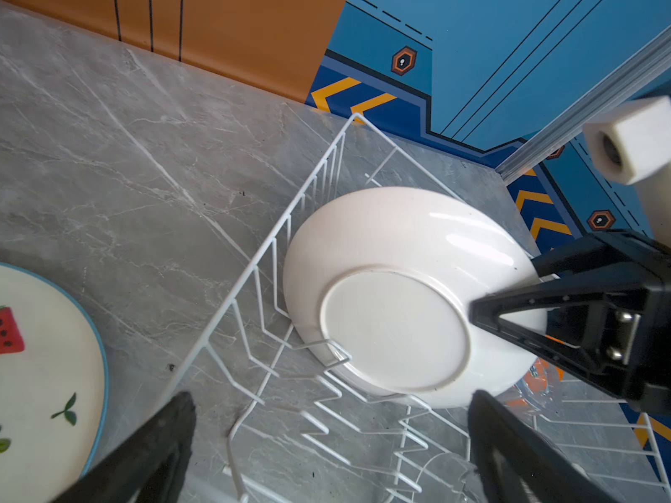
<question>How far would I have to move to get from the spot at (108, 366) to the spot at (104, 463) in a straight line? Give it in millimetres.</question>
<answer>~201 millimetres</answer>
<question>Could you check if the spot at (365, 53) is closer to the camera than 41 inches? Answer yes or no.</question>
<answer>Yes</answer>
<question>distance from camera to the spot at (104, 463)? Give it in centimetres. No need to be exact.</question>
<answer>Roughly 6 centimetres.</answer>
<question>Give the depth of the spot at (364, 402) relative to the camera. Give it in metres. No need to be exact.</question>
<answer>0.30 metres or so.</answer>
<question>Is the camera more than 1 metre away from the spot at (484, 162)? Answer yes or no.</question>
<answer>No</answer>
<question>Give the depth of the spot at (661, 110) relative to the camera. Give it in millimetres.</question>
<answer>120 millimetres.</answer>
